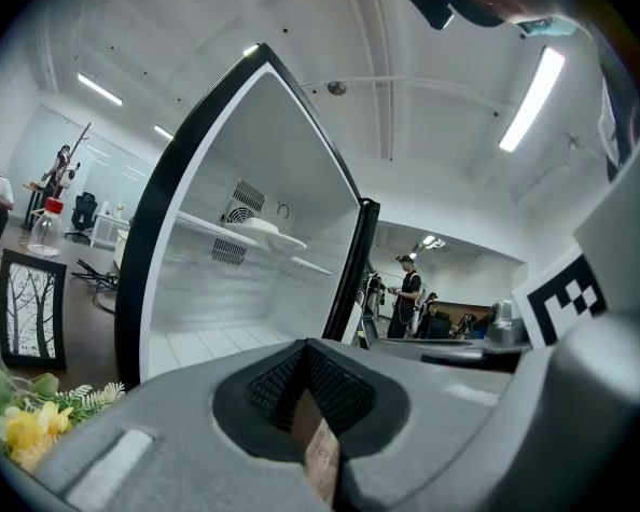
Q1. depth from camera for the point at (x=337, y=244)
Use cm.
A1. 43.6 cm or so.

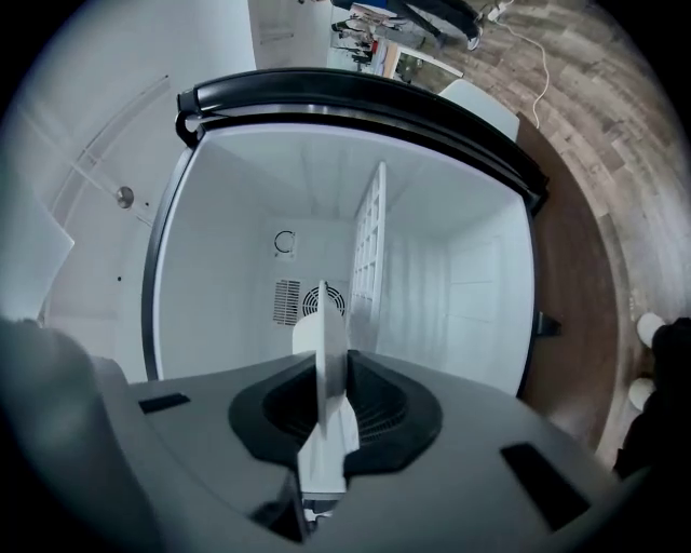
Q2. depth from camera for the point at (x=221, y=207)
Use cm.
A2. 16.5 cm or so.

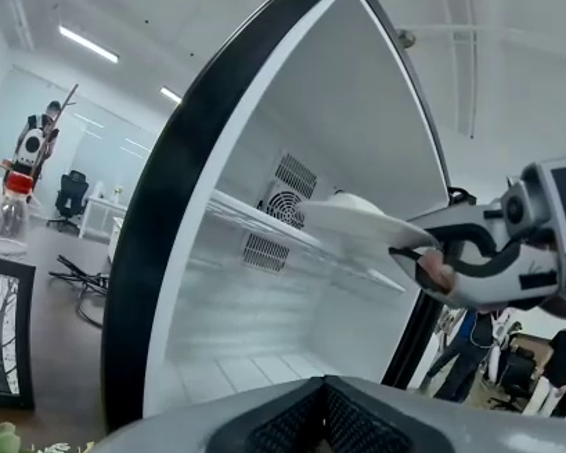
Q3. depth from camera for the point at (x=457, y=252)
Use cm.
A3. 30.4 cm or so.

